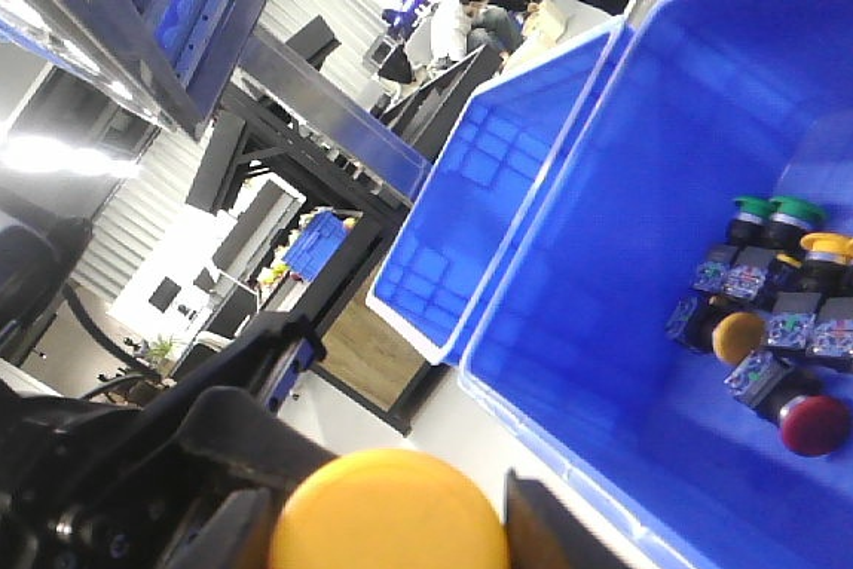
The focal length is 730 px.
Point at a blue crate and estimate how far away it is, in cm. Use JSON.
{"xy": [508, 144], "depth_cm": 97.6}
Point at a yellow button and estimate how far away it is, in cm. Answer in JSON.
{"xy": [390, 568], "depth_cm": 10.1}
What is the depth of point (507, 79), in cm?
84.3
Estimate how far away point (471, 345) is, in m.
0.560
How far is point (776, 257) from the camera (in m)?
0.504
